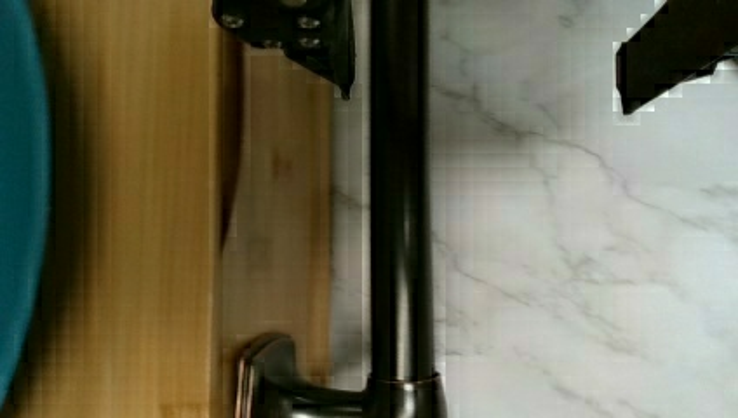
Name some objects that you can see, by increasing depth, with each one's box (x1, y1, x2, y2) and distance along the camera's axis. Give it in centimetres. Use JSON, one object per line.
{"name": "teal plate", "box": [0, 0, 50, 406], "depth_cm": 13.5}
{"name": "wooden drawer", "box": [0, 0, 332, 418], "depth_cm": 14.5}
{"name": "black metal handle", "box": [214, 0, 446, 418], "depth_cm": 17.2}

